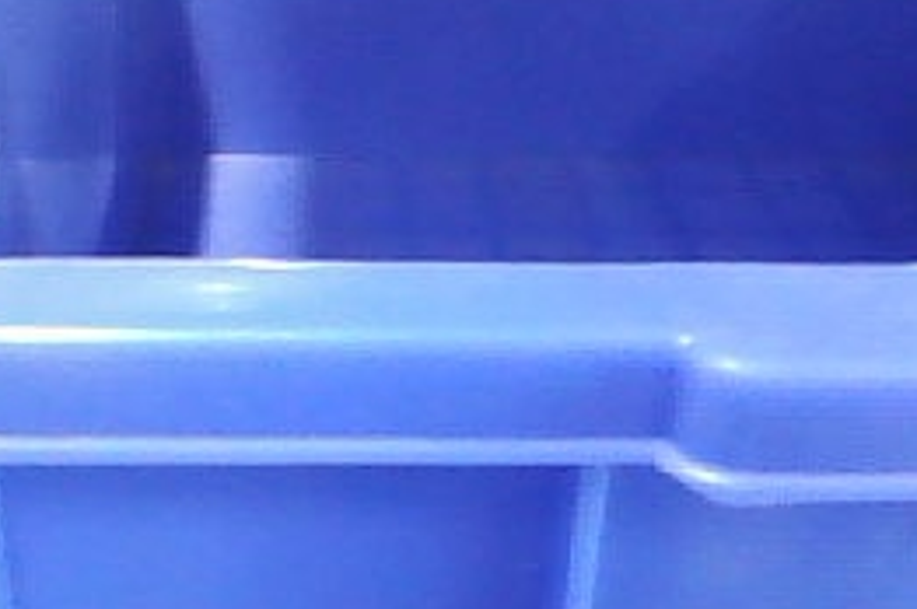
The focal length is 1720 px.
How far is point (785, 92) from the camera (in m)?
0.629
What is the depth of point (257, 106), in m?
0.637
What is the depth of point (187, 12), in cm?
61.7
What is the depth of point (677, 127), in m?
0.632
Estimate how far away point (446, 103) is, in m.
0.634
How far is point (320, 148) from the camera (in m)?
0.642
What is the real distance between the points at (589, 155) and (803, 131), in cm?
7.9
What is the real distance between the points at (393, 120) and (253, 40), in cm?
5.9
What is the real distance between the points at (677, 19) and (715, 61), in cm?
2.1
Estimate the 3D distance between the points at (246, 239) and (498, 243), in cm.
8.6
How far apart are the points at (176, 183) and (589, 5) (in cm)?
16.1
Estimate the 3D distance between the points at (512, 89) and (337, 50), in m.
0.065
